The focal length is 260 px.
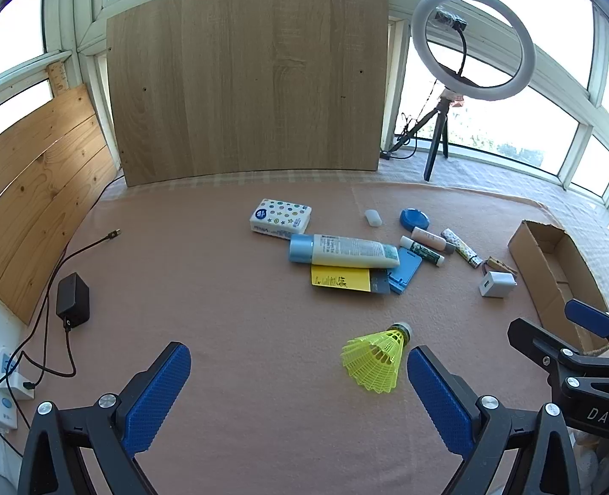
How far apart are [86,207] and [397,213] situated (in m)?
0.63

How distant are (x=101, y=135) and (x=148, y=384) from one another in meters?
0.67

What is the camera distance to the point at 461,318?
28.5cm

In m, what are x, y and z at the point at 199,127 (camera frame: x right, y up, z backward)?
(-0.200, 0.236, -0.442)

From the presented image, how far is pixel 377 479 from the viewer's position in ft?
0.53

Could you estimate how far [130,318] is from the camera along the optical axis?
0.890ft

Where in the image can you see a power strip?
(7, 397)

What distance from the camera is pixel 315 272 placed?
1.059ft

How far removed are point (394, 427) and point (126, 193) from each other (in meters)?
0.62

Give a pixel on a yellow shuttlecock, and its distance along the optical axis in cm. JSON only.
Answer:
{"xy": [377, 358], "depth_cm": 21.9}

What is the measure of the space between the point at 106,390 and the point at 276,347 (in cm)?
21.3

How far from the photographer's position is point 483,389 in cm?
21.6

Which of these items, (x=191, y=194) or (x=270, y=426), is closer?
(x=270, y=426)

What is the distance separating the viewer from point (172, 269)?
0.33 metres

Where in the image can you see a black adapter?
(73,301)

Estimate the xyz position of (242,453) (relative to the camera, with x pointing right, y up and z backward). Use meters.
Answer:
(-0.056, -0.187, -0.180)

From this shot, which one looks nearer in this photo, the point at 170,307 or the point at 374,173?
the point at 170,307

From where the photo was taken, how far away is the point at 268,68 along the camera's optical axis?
1.285 feet

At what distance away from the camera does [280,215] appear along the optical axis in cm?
36.4

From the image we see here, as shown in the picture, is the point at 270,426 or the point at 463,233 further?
the point at 463,233
